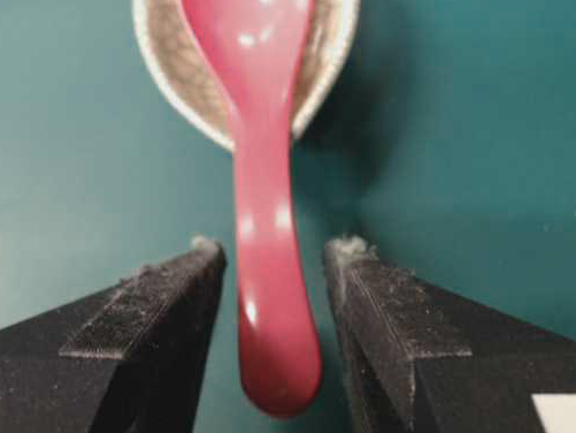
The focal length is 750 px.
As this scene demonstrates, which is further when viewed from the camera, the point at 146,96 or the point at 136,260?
the point at 146,96

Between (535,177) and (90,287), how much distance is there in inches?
4.79

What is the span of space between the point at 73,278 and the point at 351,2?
0.345 feet

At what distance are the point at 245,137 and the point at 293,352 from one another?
0.058 metres

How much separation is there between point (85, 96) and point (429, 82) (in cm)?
10.6

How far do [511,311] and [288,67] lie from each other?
3.22 inches

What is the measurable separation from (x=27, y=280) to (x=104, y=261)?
22 millimetres

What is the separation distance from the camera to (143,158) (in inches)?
8.66

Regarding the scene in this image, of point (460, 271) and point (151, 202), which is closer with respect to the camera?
point (460, 271)

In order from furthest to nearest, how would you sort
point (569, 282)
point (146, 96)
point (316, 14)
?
point (146, 96) → point (316, 14) → point (569, 282)

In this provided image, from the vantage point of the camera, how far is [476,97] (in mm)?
209

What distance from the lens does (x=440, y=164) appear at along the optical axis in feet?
0.659

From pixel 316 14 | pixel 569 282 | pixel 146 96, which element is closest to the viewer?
pixel 569 282

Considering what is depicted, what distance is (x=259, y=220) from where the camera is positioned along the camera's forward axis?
160mm

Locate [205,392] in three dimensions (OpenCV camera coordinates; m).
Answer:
(-0.021, 0.044, 0.185)

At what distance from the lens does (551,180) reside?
19.3cm

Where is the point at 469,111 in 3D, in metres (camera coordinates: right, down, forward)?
(0.050, -0.029, 0.207)

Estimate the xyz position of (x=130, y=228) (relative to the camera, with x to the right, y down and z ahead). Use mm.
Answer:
(-44, 3, 209)

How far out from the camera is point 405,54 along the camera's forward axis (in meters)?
0.220

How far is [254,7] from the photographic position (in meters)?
0.204

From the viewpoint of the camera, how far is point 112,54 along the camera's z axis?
0.242m

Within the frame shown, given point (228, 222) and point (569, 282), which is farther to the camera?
point (228, 222)

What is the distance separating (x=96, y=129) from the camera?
228 mm
